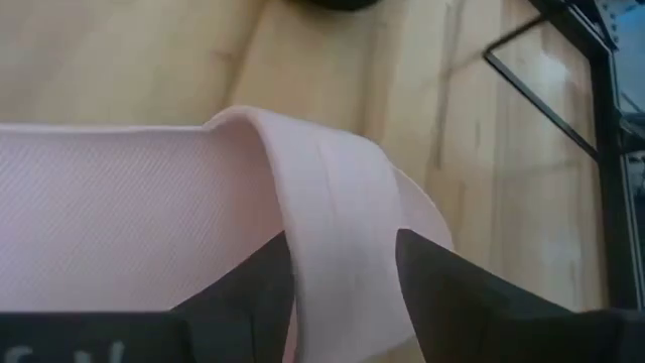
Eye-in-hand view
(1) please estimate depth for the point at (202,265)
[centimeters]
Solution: I'd estimate 12.9cm.
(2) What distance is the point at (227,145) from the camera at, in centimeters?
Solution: 13.9cm from the camera.
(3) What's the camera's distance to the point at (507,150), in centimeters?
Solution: The camera is 26.7cm from the point at (507,150).
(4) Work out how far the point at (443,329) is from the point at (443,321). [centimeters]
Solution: That's roughly 0.2cm.
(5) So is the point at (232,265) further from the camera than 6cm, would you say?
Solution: Yes
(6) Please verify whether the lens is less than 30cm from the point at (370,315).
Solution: Yes
